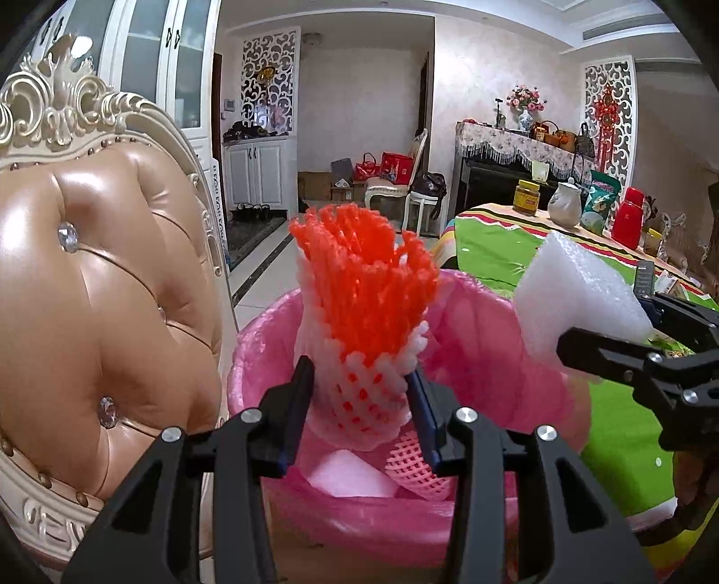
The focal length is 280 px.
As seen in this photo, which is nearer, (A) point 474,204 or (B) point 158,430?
(B) point 158,430

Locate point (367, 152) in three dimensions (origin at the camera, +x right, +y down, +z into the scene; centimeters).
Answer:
(12.1, -201.3, 353.1)

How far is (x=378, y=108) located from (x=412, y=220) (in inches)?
73.75

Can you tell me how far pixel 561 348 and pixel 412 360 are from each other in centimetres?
7.4

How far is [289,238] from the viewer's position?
256.9 centimetres

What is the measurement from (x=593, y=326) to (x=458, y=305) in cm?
16.7

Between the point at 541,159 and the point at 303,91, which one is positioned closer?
the point at 541,159

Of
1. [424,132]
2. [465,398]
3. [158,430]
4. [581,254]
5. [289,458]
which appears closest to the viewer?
[289,458]

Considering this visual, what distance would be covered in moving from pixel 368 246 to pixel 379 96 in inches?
157.47

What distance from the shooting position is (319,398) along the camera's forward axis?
0.103m

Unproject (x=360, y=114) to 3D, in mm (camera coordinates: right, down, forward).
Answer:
(26, -2497, 3240)

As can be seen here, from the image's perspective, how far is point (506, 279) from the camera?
1.140ft

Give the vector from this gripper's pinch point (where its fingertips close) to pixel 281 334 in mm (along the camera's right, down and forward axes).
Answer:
(-59, -5, 76)

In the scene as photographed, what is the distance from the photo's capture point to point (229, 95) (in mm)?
2381

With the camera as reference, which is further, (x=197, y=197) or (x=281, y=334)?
(x=197, y=197)

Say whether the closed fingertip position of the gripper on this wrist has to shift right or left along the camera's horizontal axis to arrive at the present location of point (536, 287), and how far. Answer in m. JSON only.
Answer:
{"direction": "right", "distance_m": 0.091}

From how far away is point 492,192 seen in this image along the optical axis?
6.720ft

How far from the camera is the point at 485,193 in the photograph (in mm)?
2071

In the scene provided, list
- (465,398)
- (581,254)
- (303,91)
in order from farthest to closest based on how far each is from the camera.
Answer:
(303,91)
(465,398)
(581,254)

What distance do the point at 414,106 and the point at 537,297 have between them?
3927 mm

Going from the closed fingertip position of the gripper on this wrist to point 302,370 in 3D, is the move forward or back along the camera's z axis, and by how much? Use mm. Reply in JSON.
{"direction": "back", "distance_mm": 31}

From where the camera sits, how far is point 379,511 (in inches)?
3.51

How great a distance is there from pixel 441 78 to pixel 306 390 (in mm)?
3026

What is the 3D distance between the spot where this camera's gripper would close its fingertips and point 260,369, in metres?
0.076

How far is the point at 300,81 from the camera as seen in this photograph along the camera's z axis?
3069mm

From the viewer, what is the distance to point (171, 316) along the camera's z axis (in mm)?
244

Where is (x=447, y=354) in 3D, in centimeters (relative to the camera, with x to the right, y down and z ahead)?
(9.3, 6.1, 27.4)
